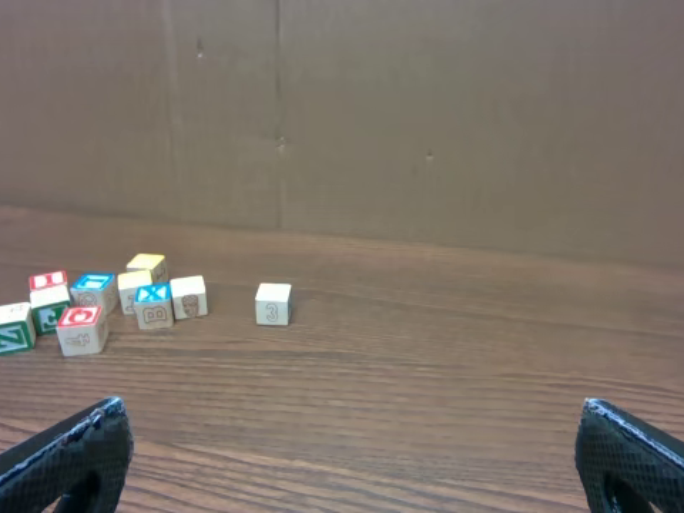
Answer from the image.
Is it the case that the cardboard wall located at (469, 114) is closer to the camera than the spot at pixel (257, 433)?
=> no
Is it the case that the spot at pixel (101, 339) is closer to the camera than the spot at pixel (262, 413)?
=> no
What's the depth to the spot at pixel (388, 288) in cm? Reply in plain English.
=> Maybe 51.6 centimetres.
Report the depth value at the spot at pixel (388, 37). Use cm. Reply in plain English.
=> Close to 53.1 centimetres.
If you stretched a string from the spot at pixel (325, 106) straight to the cardboard wall located at (469, 114), how long would it be in cm? Reply in plain English.
=> My estimate is 17.6 centimetres.
is the spot at pixel (622, 83) further away than 84 centimetres from cam
=> no
distance camera the spot at pixel (325, 106)
Use cm. Reply in plain English.
=> It's 57.5 centimetres away.
What's the length of the vector from the spot at pixel (622, 83) to the spot at pixel (101, 339) in cm? Reply in plain English.
=> About 59.9 centimetres, straight-line.
